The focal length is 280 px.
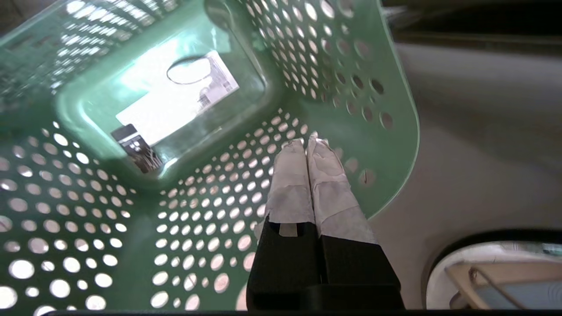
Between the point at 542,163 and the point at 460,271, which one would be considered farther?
the point at 460,271

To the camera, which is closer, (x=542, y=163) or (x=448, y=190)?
(x=542, y=163)

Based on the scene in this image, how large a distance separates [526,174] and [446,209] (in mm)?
100

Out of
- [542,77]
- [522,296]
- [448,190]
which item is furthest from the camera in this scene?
[448,190]

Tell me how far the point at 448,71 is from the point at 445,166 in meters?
0.09

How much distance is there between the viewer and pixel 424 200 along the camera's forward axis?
0.32 m

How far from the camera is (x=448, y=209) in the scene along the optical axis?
0.28 m

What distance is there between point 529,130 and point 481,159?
4.5 centimetres

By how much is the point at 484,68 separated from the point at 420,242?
0.22 m

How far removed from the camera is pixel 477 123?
0.22 m

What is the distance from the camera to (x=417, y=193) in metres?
0.32

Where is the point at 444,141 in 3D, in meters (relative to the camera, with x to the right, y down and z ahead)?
(0.150, -0.014, 0.256)

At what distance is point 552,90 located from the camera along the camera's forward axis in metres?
0.17

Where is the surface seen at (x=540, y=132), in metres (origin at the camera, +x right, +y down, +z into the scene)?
(0.167, -0.016, 0.179)

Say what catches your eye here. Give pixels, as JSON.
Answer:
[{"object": "green perforated basket", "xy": [210, 210]}, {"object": "white sticker", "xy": [175, 97]}]

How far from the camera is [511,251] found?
8.55 inches

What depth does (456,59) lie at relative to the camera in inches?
9.07

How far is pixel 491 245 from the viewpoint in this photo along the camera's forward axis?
235 millimetres
